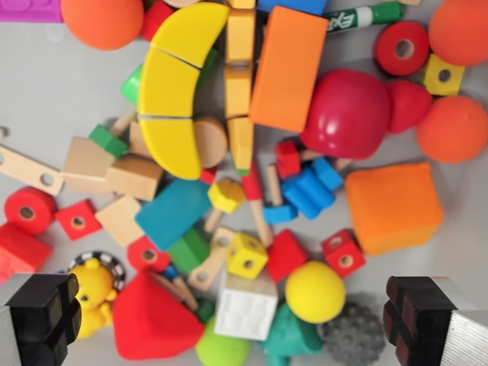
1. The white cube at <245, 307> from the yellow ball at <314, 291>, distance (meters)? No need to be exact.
0.07 m or so.
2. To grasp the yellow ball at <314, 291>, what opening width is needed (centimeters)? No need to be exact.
About 6 cm.
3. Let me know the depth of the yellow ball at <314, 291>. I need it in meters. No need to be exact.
Roughly 0.38 m from the viewpoint.
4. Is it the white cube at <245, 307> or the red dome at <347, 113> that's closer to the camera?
That would be the red dome.
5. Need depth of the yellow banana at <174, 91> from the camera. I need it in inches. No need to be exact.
The camera is 12 in from the yellow banana at <174, 91>.
